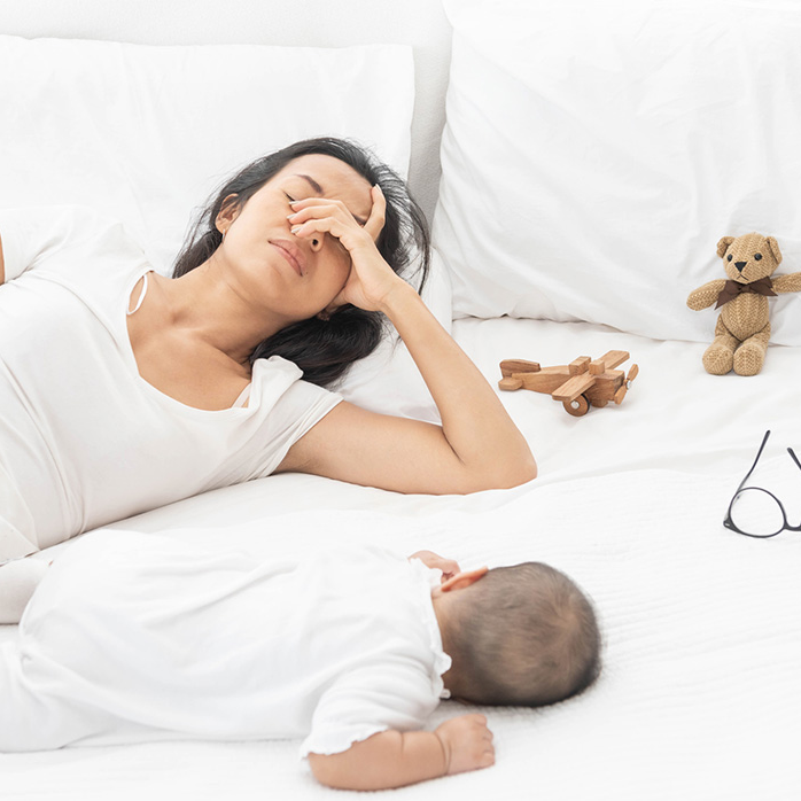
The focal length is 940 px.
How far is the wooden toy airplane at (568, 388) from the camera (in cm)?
162.7
